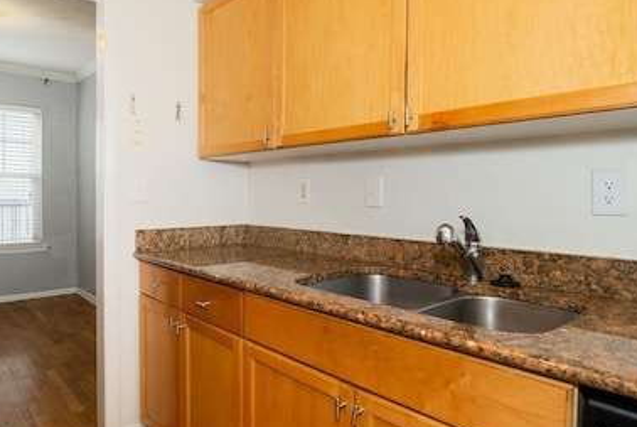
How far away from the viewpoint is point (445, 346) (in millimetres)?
993

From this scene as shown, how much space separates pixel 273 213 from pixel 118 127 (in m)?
0.92

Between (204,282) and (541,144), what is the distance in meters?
1.24

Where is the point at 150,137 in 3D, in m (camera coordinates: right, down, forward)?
(-0.86, -0.39, 2.04)

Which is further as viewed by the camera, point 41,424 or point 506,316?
point 41,424

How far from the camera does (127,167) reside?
1.96m

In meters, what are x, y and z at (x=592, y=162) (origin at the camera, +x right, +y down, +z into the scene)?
(0.78, -0.16, 1.42)

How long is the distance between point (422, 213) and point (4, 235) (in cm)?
446

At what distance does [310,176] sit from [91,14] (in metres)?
2.29

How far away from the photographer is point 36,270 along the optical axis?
14.2 ft

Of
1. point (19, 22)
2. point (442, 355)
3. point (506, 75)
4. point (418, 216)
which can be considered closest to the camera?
point (442, 355)

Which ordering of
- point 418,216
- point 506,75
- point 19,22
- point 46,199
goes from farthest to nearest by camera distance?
point 46,199 → point 19,22 → point 418,216 → point 506,75

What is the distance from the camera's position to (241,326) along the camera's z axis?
148 cm

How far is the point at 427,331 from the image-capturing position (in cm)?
101

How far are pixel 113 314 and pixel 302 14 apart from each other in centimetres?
160

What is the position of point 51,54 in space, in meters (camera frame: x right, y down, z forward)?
(-2.65, -1.58, 3.77)

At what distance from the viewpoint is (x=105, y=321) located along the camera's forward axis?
193 centimetres

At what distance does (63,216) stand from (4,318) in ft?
4.12

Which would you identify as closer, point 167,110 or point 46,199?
point 167,110

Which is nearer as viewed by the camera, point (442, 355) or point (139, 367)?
point (442, 355)

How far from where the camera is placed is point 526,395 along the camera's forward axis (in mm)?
902

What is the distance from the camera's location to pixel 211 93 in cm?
212

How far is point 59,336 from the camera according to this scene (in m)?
3.32
